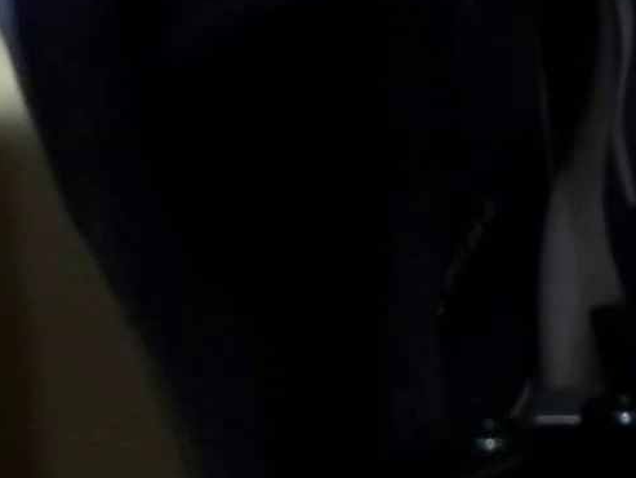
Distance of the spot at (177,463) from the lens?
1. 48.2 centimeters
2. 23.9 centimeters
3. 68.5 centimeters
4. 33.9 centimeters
2. 23.9 centimeters
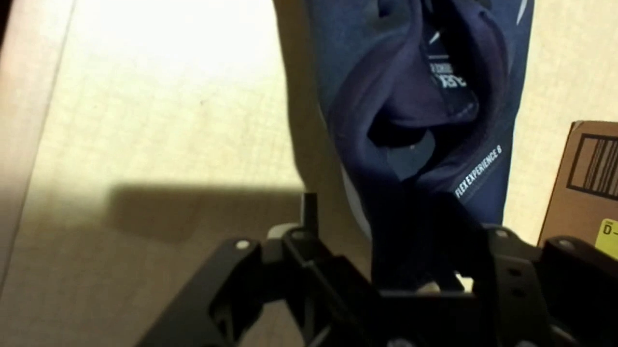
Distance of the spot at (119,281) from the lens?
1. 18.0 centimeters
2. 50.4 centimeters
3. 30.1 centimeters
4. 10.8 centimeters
1. 18.0 centimeters
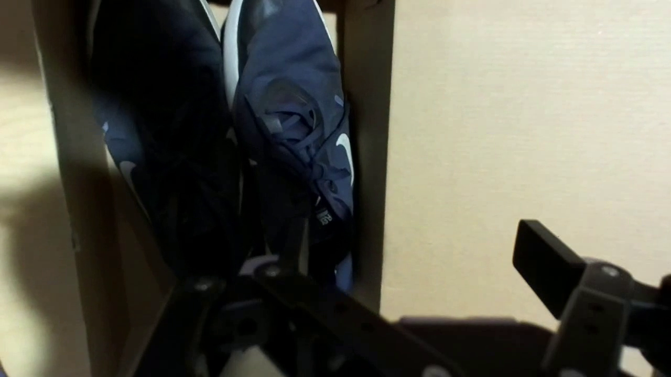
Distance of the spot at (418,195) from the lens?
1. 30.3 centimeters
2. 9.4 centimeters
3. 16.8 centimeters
1. 30.3 centimeters
